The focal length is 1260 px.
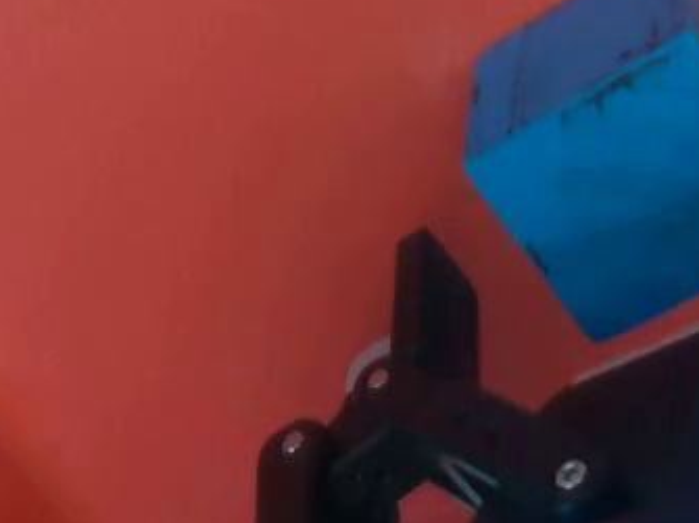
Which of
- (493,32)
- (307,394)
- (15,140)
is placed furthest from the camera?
(307,394)

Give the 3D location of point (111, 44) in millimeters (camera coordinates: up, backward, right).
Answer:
(45, -275, -49)

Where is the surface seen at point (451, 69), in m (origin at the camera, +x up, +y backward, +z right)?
(0.040, -0.267, 0.021)

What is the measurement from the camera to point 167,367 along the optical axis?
32.5 cm

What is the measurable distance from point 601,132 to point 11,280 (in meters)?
0.16

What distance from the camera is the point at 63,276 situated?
0.31m

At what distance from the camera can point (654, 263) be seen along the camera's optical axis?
0.757 feet

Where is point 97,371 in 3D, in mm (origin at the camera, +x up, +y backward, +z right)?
(-28, -329, -64)

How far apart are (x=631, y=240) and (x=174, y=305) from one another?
0.417ft

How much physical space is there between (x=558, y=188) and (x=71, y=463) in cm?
18.0

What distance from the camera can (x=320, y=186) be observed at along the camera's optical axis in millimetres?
288

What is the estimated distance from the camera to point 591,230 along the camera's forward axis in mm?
229

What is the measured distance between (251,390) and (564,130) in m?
0.14

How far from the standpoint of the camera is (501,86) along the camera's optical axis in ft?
0.79

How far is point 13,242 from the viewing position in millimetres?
309

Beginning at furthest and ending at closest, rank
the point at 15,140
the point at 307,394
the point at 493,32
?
the point at 307,394 → the point at 15,140 → the point at 493,32

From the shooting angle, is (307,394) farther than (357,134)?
Yes

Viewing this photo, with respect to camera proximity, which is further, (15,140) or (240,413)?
(240,413)

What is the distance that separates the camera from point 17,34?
27.7cm

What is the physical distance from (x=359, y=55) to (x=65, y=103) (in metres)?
0.07

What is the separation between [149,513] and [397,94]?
150 millimetres

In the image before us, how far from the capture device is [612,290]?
23.5 cm

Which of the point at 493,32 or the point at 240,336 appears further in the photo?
the point at 240,336
